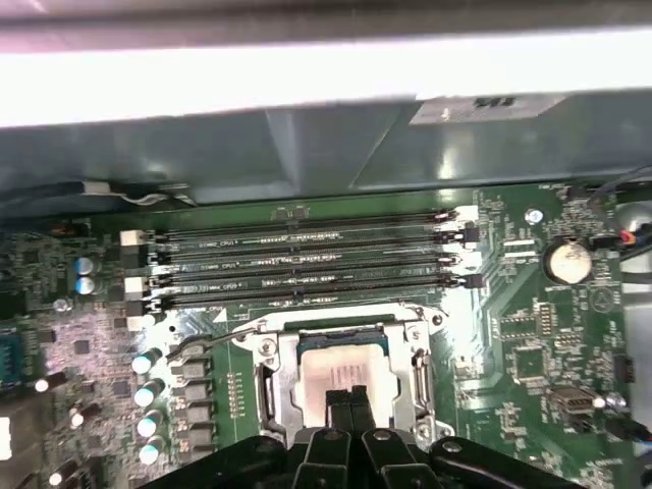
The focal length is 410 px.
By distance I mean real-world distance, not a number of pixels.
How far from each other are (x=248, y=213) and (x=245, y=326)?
53mm

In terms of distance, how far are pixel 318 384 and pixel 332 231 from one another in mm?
71

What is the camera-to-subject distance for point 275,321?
0.19 meters

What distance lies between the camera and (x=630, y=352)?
0.21 m

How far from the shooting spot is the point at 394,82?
0.146 ft

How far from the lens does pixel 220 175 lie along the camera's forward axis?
151 millimetres

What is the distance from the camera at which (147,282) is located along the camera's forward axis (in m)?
0.17

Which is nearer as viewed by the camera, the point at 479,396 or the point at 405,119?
the point at 405,119

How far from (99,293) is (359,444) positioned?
0.464 feet

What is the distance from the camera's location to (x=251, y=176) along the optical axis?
15.4cm

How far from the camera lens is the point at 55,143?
0.10m

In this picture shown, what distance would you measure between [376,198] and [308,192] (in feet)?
0.11

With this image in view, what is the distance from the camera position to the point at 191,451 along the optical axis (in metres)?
0.19

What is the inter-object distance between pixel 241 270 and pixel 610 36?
0.540ft

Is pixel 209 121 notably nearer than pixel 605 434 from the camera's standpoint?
Yes

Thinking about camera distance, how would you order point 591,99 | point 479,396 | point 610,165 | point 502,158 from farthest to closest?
1. point 479,396
2. point 610,165
3. point 502,158
4. point 591,99

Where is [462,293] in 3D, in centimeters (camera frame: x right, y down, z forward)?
(6.7, 2.2, 19.6)

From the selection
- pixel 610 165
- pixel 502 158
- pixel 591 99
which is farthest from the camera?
pixel 610 165

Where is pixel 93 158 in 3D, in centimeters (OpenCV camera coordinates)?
(-6.7, -2.6, 11.6)

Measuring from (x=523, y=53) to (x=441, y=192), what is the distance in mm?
153

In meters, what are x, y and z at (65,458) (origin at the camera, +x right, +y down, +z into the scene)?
(-0.121, 0.099, 0.187)

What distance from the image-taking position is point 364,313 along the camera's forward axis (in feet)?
0.63

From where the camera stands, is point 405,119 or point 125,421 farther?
point 125,421
